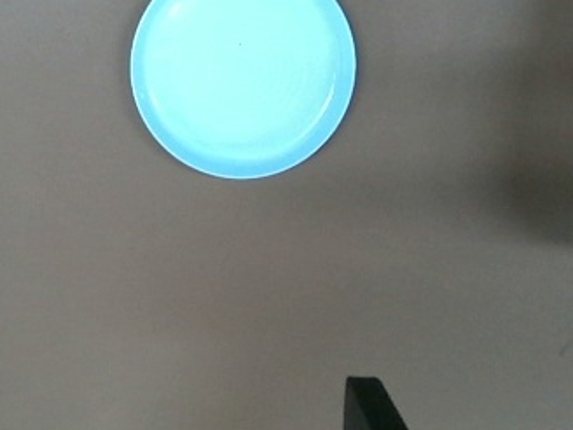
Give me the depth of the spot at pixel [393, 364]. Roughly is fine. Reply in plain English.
About 67 centimeters.
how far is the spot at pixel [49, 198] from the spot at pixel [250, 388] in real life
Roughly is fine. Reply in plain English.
Roughly 26 centimeters in a straight line.
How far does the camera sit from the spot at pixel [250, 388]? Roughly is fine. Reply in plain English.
66 centimeters.
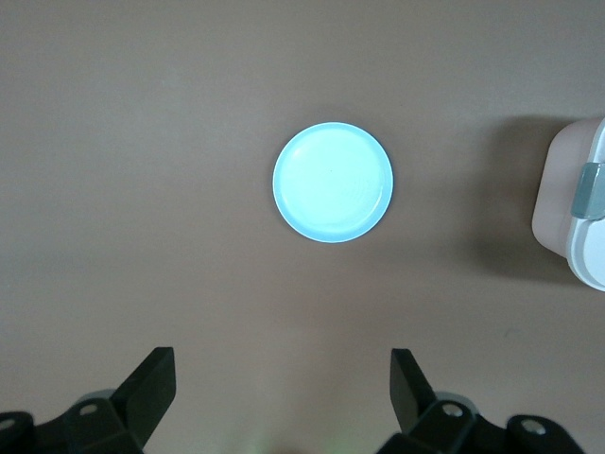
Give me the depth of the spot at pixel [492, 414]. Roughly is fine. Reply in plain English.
About 66 centimeters.
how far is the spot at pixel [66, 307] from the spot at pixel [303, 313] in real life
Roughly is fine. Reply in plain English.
Roughly 43 centimeters in a straight line.
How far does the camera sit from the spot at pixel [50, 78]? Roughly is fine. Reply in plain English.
57 centimeters.
